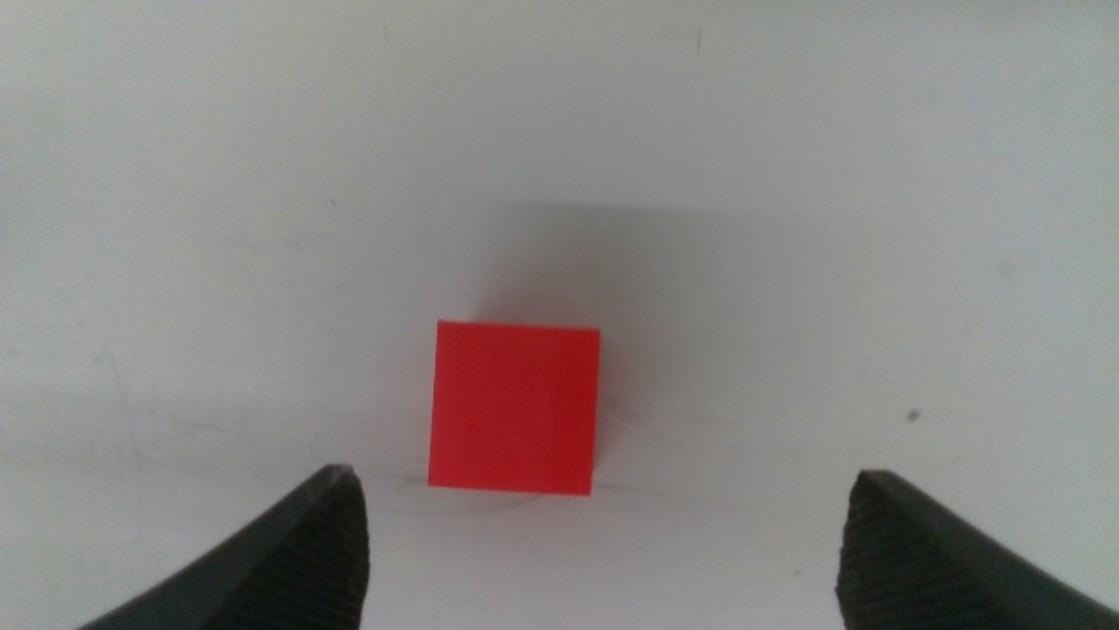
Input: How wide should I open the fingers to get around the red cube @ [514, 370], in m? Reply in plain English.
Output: My estimate is 0.040 meters.
